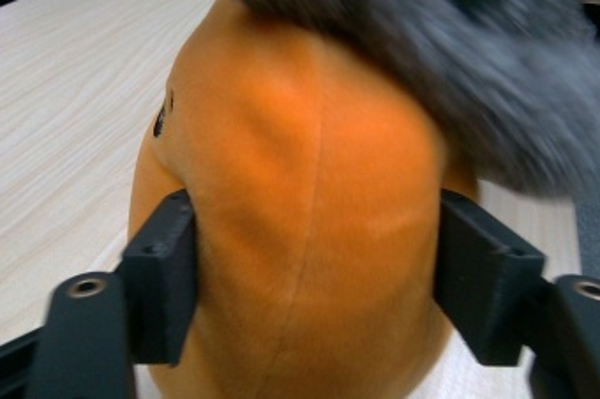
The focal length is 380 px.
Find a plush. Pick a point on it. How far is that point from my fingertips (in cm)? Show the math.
Where the fingertips would meet: pixel (311, 212), depth ≈ 11.4 cm
Plush: pixel (334, 113), depth ≈ 7.4 cm
Forward = object depth − fingertip depth = 7.4 − 11.4 = -4.0 cm
Right of the fingertips ≈ 0.1 cm
Down from the fingertips ≈ -2.2 cm
Total distance = √(forward² + right² + down²) = √((-4.0)² + 0.1² + (-2.2)²) = 4.6 cm
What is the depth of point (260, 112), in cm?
7.5
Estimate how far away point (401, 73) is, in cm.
7.9
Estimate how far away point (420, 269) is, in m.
0.082
